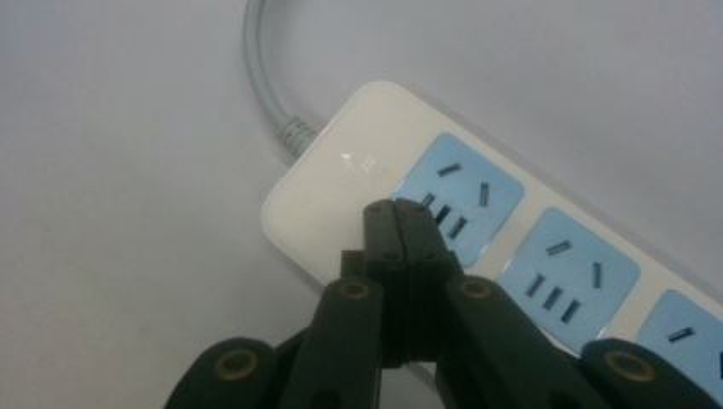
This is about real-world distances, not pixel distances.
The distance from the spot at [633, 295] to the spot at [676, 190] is 2.6 inches.
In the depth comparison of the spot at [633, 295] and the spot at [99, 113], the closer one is the spot at [633, 295].
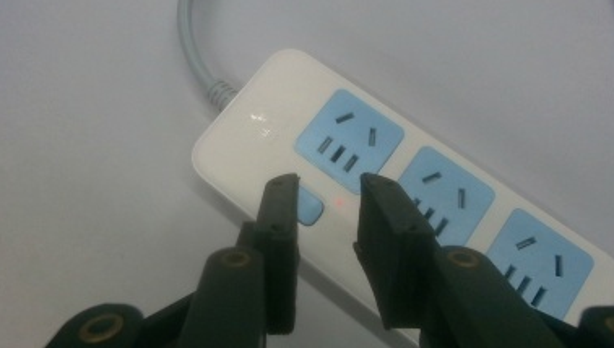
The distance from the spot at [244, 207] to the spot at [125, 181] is 2.9 inches.
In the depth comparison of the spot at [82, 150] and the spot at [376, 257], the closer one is the spot at [376, 257].
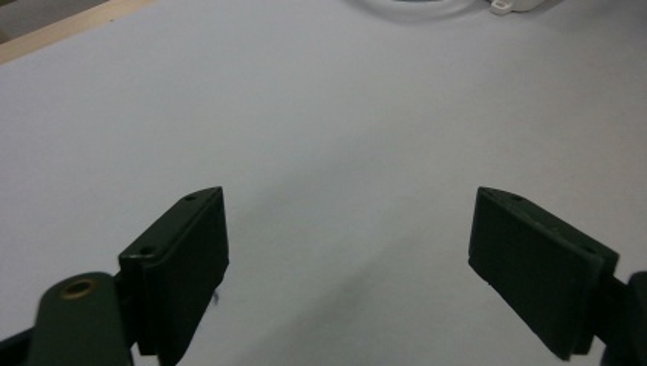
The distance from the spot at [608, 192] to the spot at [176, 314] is 7.8 inches.
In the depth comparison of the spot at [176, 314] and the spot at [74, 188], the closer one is the spot at [176, 314].
